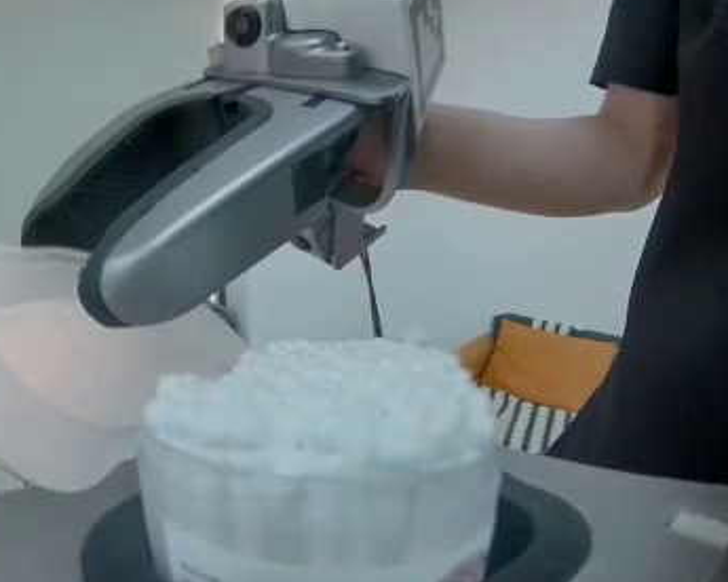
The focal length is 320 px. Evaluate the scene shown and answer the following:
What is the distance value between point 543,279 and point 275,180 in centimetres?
170.7

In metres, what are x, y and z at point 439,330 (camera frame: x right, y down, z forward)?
(0.449, 0.232, 1.866)

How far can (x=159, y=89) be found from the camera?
3.469ft

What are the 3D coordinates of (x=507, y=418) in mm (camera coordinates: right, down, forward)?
(558, 499, 1158)

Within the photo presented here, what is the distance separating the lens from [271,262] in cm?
137.8

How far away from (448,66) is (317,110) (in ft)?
6.83

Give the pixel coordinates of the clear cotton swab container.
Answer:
(326, 542)

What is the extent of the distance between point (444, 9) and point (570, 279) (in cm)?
178.2

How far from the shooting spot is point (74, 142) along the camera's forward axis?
34.32 inches

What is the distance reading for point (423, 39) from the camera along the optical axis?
0.12 metres

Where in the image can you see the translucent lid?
(47,376)

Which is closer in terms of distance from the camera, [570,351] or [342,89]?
[342,89]

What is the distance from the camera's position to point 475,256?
1698 millimetres

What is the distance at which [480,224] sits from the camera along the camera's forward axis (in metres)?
1.66

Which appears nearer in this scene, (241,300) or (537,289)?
(241,300)

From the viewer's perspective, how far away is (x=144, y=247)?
6.4 cm

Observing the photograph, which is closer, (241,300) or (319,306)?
(241,300)

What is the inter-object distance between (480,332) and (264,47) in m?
1.79

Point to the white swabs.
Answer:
(321,393)

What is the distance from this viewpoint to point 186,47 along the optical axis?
1.08 metres
